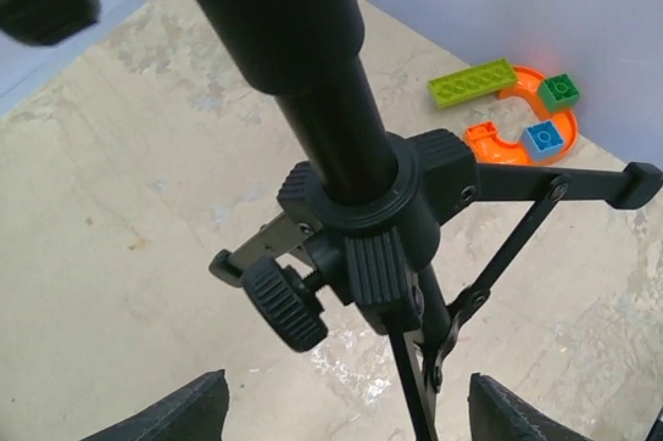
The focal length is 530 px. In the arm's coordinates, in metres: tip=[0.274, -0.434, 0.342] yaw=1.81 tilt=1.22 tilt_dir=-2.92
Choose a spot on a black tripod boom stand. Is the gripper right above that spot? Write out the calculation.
Black tripod boom stand: pixel (369, 200)
Where the gripper would land: (348, 382)
Gap right in the image ≈ 0.002 m
Gap up in the image ≈ 0.017 m
Image right, in the arm's axes = (cos(yaw), sin(yaw)) = (cos(1.81), sin(1.81)) = (-0.237, 0.972)
Image up, in the arm's axes = (-sin(yaw), cos(yaw)) = (-0.972, -0.237)
Move = gap right * image right + gap up * image up = 0.002 * (-0.237, 0.972) + 0.017 * (-0.972, -0.237) = (-0.017, -0.002) m
New position = tip + move = (0.274, -0.434) + (-0.017, -0.002) = (0.257, -0.436) m
Distance to move = sqrt((-0.017)^2 + (-0.002)^2) = 0.017 m
Lined up (within 0.02 m)? 0.017 < 0.02, so yes
